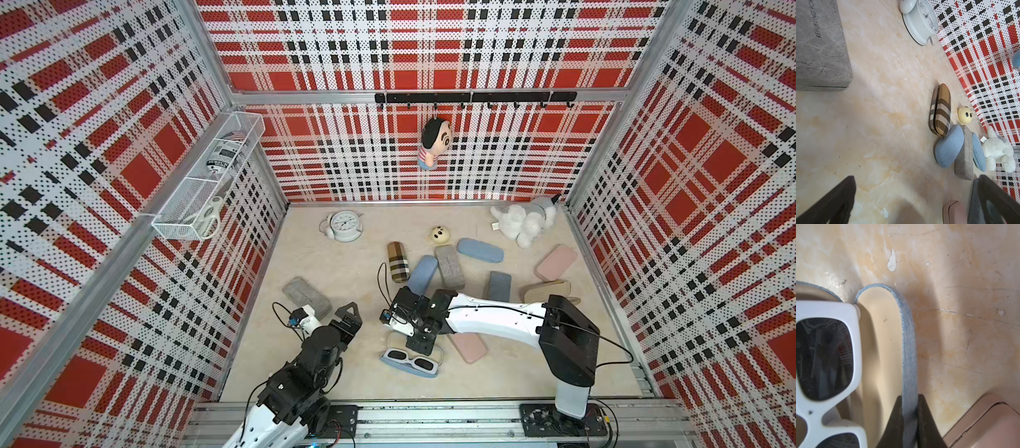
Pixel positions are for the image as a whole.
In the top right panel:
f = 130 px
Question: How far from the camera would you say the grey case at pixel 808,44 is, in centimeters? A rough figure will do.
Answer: 14 cm

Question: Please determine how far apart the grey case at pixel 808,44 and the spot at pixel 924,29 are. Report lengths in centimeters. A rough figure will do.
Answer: 29 cm

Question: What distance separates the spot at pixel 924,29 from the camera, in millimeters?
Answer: 344 mm

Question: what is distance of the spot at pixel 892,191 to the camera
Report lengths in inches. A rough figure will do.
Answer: 9 in

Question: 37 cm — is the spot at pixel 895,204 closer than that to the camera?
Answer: yes

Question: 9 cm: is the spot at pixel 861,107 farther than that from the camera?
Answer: yes

